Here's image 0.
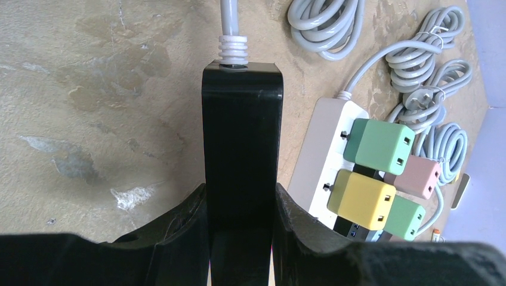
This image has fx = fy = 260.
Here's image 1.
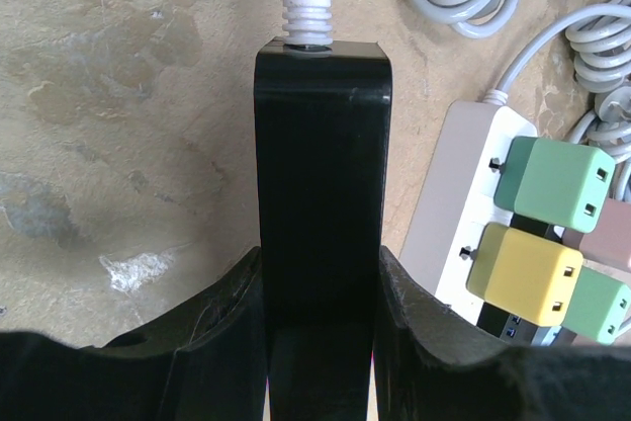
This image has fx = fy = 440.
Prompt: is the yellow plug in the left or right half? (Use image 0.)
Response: Right.

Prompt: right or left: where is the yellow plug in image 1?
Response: Right.

